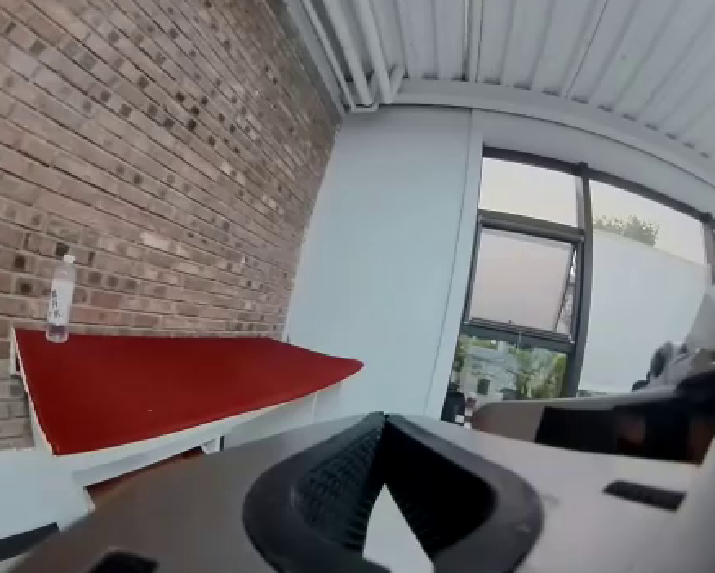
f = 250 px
Input: Please tell me whether the desk at column 170, row 374 or point column 358, row 72 is farther from the camera. Format: JSON
Output: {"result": "point column 358, row 72"}
Input: From where this photo was taken, how far away is point column 159, row 276 in feet? Format: JSON
Output: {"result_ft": 2.7}
Input: Is it the case that point column 289, row 82 lies farther from the camera than point column 309, row 201? Format: JSON
Output: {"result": false}
Input: Find the depth of point column 361, row 217. Give it in feet. Format: JSON
Output: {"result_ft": 5.5}
Input: How much is the distance from point column 426, row 314 to the desk at column 170, row 374 in feet? Format: JSON
Output: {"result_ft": 4.2}
Input: Is point column 426, row 314 in excess of 6.5 ft from the lens? Format: JSON
Output: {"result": false}
